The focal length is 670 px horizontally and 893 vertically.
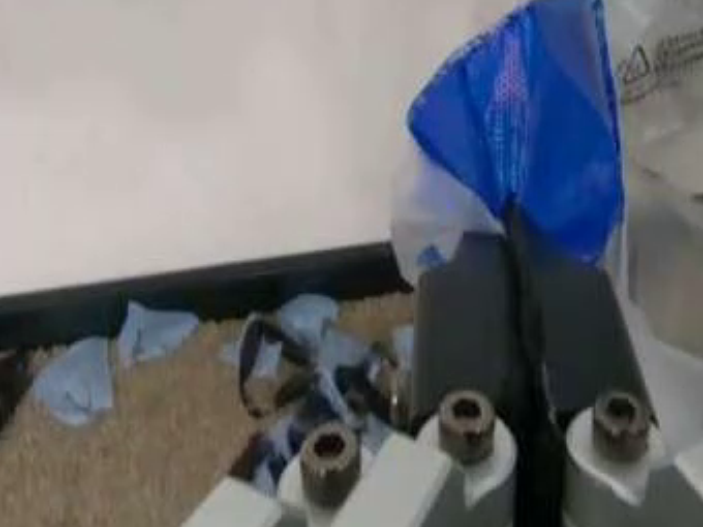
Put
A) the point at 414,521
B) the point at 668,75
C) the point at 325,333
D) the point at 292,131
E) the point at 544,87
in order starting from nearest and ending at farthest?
the point at 414,521, the point at 544,87, the point at 668,75, the point at 292,131, the point at 325,333

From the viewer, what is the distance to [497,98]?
0.13 metres

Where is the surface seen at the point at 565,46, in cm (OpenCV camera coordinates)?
(4.4, -3.3, 13.1)

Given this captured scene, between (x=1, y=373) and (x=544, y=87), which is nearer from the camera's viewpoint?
(x=544, y=87)

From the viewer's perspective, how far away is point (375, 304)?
0.56m

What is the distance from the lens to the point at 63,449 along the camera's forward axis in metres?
0.51

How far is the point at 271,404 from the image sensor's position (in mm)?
522

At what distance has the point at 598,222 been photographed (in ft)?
0.42

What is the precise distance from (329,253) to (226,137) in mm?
121

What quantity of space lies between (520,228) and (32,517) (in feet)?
1.53

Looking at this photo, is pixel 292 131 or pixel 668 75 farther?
pixel 292 131

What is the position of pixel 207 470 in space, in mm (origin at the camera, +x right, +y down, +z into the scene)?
(-102, 113, 511)

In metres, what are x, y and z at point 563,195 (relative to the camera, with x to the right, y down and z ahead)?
(0.042, -0.010, 0.127)

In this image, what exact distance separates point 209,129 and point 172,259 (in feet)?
0.33

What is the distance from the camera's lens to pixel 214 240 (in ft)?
1.67

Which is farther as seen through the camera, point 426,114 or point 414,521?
point 426,114

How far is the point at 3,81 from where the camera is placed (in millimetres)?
397

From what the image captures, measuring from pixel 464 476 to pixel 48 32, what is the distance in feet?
1.19

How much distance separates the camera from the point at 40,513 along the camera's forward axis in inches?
19.58

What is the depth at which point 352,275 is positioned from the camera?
549 millimetres

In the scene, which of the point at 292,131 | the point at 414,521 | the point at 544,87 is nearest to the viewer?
the point at 414,521

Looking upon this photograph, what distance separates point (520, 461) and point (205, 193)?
1.311 feet

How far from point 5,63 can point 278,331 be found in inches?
9.04
